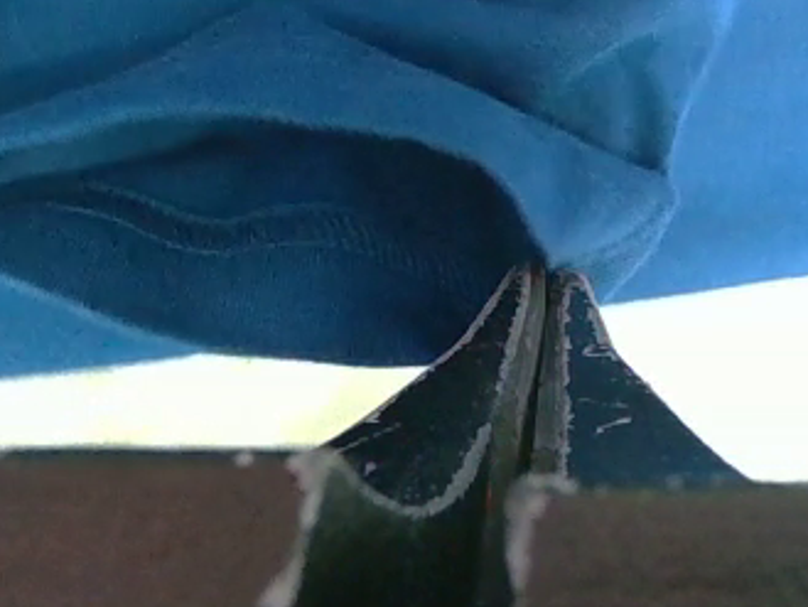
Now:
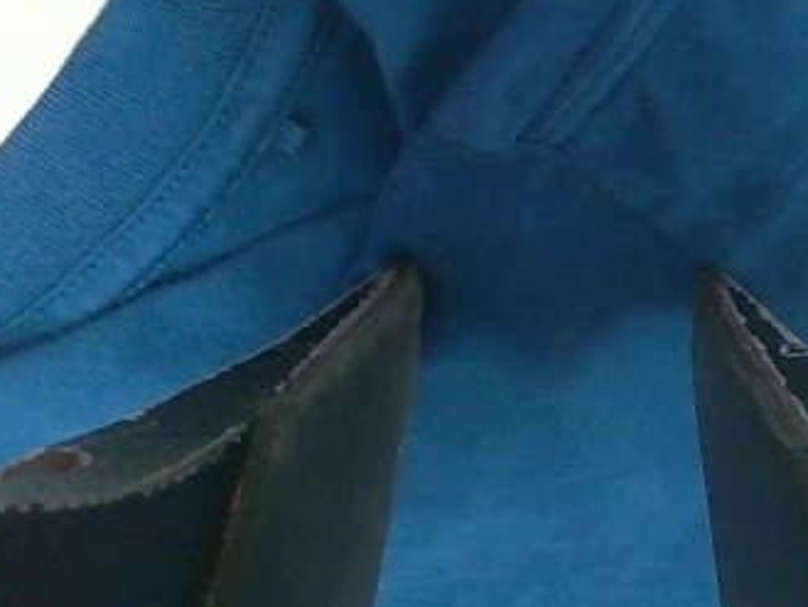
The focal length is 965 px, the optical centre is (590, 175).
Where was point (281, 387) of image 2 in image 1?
on the gripper
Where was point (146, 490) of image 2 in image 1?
on the gripper
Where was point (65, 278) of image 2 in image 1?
out of view
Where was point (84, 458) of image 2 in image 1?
on the gripper
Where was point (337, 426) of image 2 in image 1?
on the gripper
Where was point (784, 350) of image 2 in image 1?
on the gripper
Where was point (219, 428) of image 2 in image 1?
on the gripper
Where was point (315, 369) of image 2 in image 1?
on the gripper
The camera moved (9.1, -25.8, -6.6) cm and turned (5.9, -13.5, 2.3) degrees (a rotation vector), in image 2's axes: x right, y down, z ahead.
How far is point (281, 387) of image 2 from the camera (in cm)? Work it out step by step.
In image 1: it moves with the camera, so can't triangulate
Estimated depth ≈ 9.6 cm
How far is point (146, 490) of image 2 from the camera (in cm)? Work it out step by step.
In image 1: it moves with the camera, so can't triangulate
Estimated depth ≈ 6.5 cm
